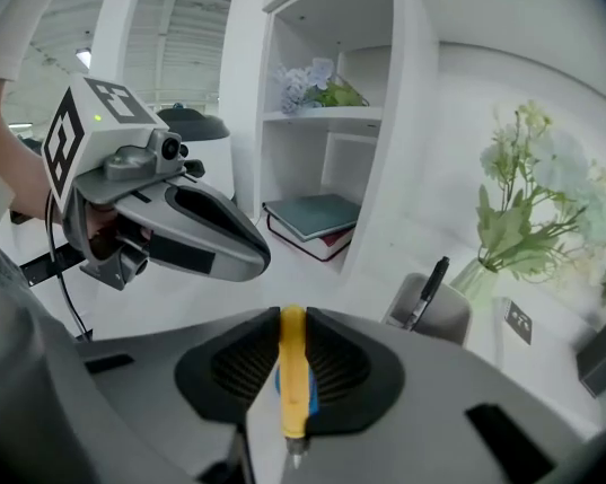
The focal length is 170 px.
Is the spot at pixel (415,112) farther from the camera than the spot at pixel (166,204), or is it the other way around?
The spot at pixel (415,112).
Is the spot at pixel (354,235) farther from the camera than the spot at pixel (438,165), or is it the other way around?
The spot at pixel (438,165).
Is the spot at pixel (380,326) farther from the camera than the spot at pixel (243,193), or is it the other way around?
The spot at pixel (243,193).
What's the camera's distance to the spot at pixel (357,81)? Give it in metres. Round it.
0.33 meters.
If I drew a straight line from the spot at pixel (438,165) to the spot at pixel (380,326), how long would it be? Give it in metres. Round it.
0.39 meters.
